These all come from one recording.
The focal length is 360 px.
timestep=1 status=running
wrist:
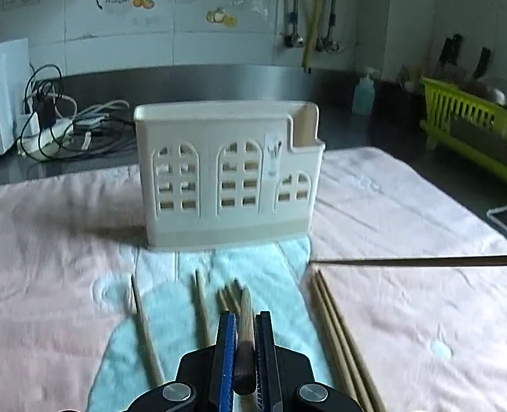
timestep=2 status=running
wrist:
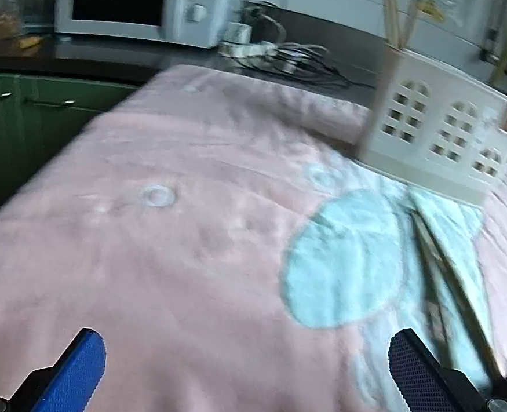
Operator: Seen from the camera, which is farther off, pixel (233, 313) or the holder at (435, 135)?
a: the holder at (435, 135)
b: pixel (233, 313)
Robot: a
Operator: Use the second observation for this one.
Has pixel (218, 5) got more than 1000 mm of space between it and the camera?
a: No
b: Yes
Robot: a
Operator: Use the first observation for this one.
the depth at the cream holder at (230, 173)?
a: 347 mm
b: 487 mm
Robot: a
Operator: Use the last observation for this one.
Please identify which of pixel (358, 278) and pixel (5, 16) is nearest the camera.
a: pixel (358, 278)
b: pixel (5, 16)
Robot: a
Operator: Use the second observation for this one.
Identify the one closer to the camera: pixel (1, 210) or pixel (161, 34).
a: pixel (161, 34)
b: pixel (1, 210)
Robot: b
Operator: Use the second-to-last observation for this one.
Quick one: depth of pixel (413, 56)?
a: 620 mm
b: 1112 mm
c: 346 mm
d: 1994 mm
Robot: b
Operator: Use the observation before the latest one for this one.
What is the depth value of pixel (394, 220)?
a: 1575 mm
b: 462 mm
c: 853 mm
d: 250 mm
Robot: b
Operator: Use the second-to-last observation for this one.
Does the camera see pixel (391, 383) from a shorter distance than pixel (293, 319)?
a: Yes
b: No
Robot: a
